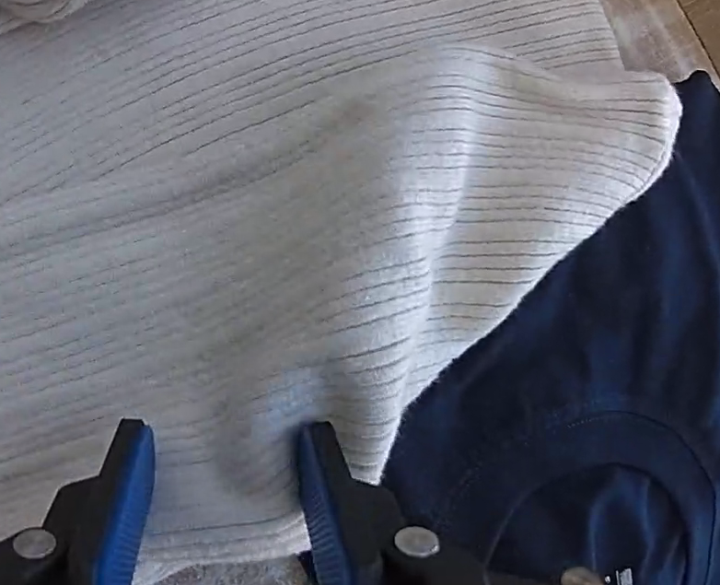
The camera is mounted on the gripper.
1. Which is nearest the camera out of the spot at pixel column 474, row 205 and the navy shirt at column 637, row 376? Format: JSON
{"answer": "spot at pixel column 474, row 205"}
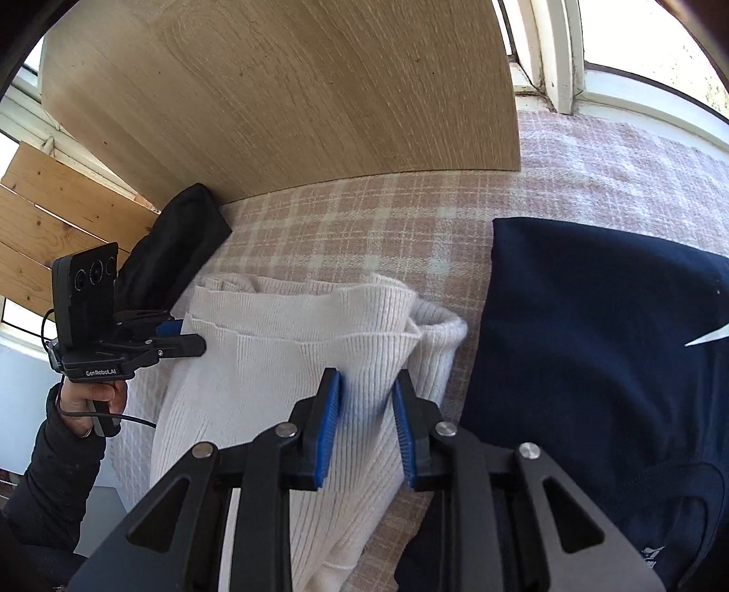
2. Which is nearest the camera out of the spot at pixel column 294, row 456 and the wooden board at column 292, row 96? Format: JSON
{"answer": "spot at pixel column 294, row 456"}
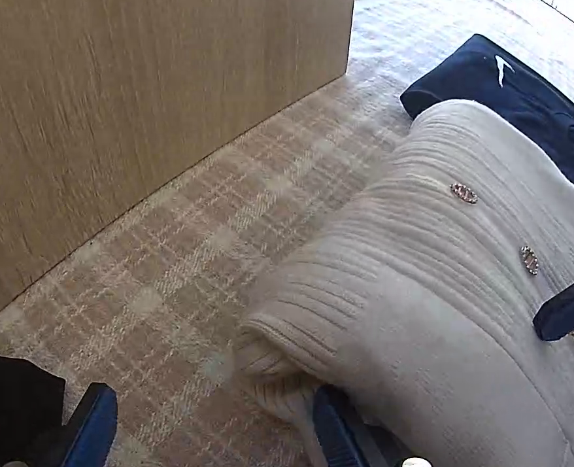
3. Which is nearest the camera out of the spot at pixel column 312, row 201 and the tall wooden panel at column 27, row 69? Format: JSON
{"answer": "tall wooden panel at column 27, row 69"}
